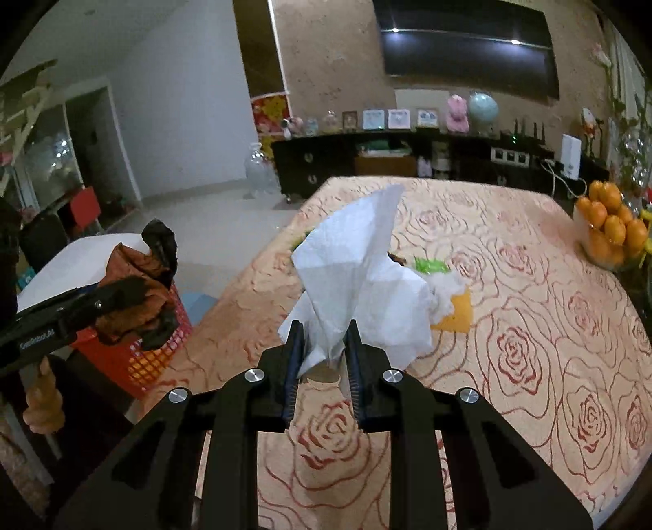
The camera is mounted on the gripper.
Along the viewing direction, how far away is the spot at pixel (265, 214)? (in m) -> Roughly 1.593 meters from the viewpoint.
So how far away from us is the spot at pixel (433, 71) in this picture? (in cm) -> Roughly 107.2 centimeters from the viewpoint.
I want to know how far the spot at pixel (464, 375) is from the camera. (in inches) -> I'd say 7.4 inches.
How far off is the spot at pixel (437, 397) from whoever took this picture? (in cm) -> Its depth is about 6.5 centimeters.
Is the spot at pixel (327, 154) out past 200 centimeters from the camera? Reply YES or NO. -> NO
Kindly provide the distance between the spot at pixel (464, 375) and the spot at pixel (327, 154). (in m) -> Around 1.414 meters, point to point.
